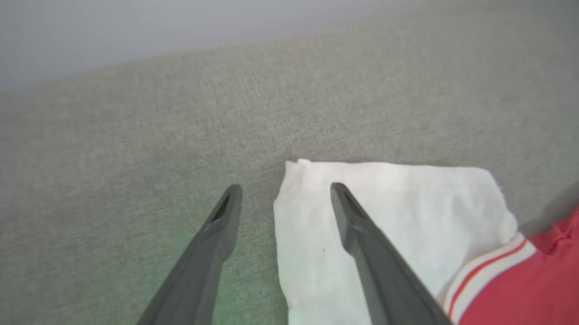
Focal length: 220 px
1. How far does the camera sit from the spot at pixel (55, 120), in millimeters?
about 155 mm
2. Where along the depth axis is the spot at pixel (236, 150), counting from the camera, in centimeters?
about 16.3 cm
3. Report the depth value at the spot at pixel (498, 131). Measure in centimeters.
about 19.9 cm
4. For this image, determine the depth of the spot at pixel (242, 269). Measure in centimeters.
about 14.3 cm
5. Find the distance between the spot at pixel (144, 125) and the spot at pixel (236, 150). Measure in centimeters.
about 6.9 cm
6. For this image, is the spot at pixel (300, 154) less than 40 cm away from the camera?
yes
